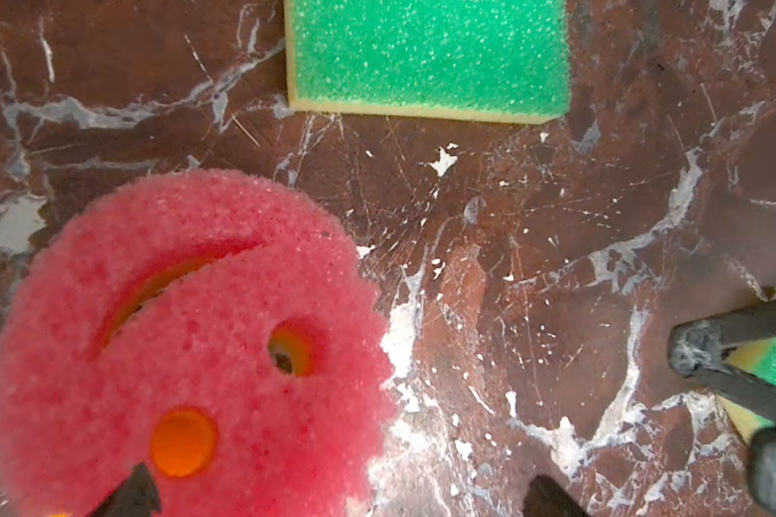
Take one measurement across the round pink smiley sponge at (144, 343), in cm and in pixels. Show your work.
Physical size ≈ 9.6 cm
Opposite edges: (35, 260), (346, 496)
Size in pixels = √((346 - 35)² + (496 - 260)²) = 390 px
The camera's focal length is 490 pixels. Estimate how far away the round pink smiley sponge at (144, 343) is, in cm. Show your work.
Depth = focal length × physical size / size in pixels = 490 × 9.6 / 390 = 12.1 cm
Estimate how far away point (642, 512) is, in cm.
22.4
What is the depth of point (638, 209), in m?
0.232
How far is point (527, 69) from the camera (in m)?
0.192
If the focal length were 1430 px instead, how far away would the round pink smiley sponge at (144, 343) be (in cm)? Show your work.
Depth = focal length × physical size / size in pixels = 1430 × 9.6 / 390 = 35.2 cm
